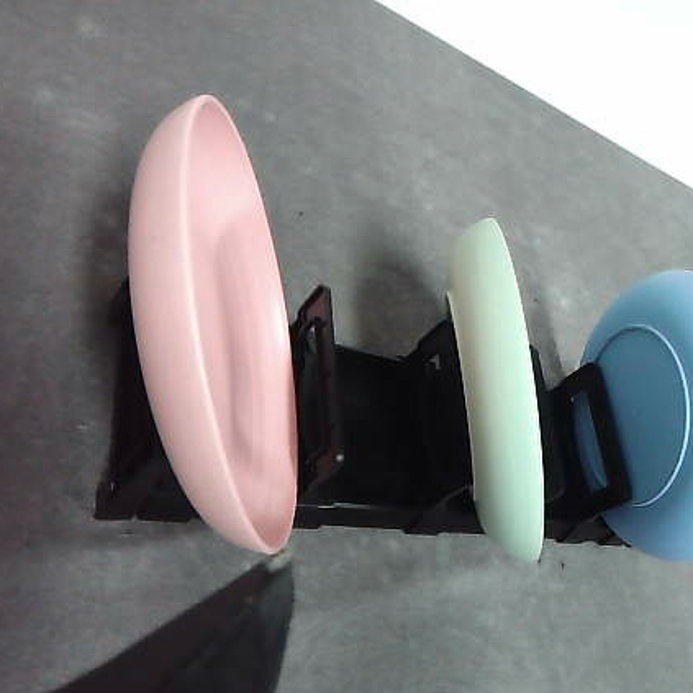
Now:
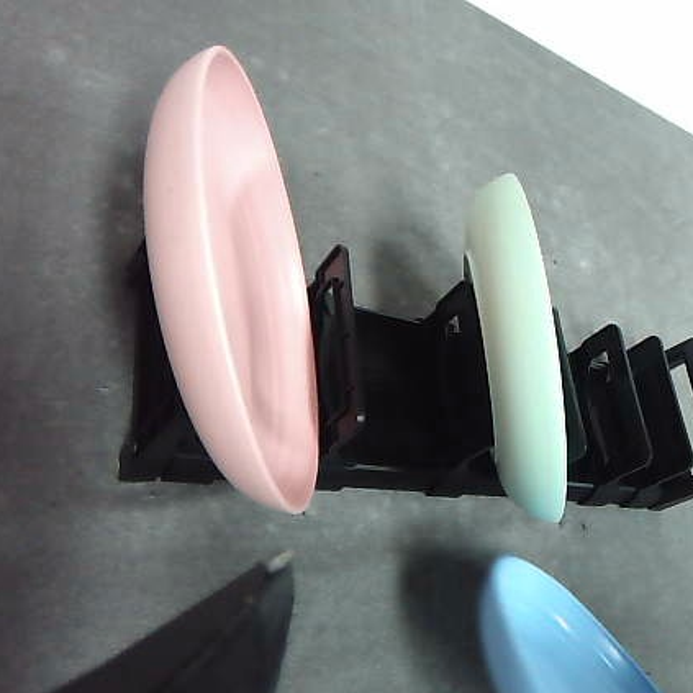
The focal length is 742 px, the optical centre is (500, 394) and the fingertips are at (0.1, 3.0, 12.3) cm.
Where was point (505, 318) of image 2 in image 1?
[484, 356]
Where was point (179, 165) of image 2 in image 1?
[165, 212]
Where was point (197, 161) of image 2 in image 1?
[182, 209]
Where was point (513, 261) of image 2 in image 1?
[493, 301]
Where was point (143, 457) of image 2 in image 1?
[120, 496]
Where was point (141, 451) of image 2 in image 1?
[118, 489]
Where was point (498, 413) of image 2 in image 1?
[477, 450]
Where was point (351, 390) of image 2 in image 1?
[331, 429]
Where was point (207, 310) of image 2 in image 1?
[187, 349]
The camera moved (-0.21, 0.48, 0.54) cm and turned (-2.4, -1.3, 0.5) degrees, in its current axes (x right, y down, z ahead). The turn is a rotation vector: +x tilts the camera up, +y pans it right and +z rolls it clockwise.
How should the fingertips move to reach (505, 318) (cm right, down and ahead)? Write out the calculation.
In image 1: (484, 356)
Lens distortion: small
Corrected for the turn = (484, 356) rotated by (2.4, 1.3, -0.5) degrees = (500, 325)
Shift in y = 325 − 318 = 7 px, too small to triangulate
Estimated depth ≈ 35.4 cm
Right of the camera = (x − centre x) × depth ÷ focal length = (505 − 500) × 35.4 ÷ 742 = 0.2 cm
Down from the camera = (y − centre y) × depth ÷ focal length = (318 − 394) × 35.4 ÷ 742 = -3.6 cm
Offset = (right, down, depth) − fingertips = (0.2, -3.6, 35.4) − (0.1, 3.0, 12.3) = (0.1, -6.6, 23.1) cm
Between the fingers? no
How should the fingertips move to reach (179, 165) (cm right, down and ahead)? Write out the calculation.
In image 1: (165, 212)
Lens distortion: small
Corrected for the turn = (165, 212) rotated by (2.4, 1.3, -0.5) degrees = (180, 184)
Shift in y = 184 − 165 = 19 px
Pixels from centre = 184 − 394 = -210 px
Depth = (focal length × move down − pixels from centre × move ahead) ÷ shift = (742 × 0.48 − (-210) × 0.54) ÷ 19 = (356.16 − (-113.4)) ÷ 19 = 469.56 ÷ 19 = 24.7 cm
Right of the camera = (x − centre x) × depth ÷ focal length = (179 − 500) × 24.7 ÷ 742 = -10.7 cm
Down from the camera = (y − centre y) × depth ÷ focal length = (165 − 394) × 24.7 ÷ 742 = -7.6 cm
Offset = (right, down, depth) − fingertips = (-10.7, -7.6, 24.7) − (0.1, 3.0, 12.3) = (-10.8, -10.6, 12.4) cm
Between the fingers? no
